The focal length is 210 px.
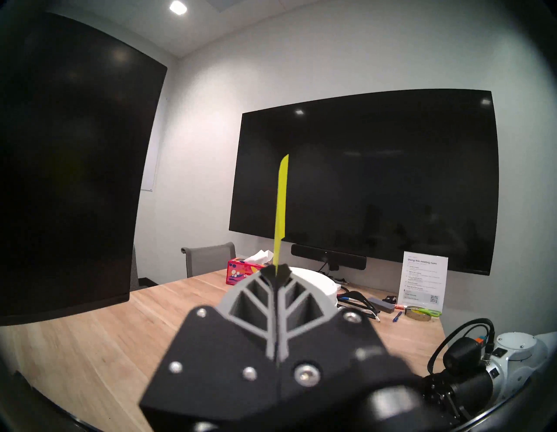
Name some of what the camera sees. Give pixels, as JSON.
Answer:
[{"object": "note", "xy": [280, 205]}]

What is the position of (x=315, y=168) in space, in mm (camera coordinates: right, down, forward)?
(243, -293, 1324)

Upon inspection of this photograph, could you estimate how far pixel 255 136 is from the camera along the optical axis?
5.191 ft

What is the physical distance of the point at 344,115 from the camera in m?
1.25

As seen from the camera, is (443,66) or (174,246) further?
(174,246)

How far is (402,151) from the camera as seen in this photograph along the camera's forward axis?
1.08 m

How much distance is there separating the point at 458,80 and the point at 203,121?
218.2 cm

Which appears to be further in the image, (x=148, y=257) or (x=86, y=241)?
(x=148, y=257)

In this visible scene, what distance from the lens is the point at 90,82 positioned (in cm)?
18.6

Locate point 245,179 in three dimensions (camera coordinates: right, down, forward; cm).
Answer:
(-23.7, -27.1, 160.3)

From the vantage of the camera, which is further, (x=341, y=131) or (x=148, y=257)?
(x=148, y=257)

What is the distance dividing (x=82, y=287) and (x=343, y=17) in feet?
7.11

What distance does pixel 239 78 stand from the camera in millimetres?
1912

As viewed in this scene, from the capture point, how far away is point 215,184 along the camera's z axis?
77.97 inches

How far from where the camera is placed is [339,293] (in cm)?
107.8

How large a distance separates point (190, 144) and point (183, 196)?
0.57m

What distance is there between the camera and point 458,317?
38.89 inches

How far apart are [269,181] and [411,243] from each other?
0.96 meters
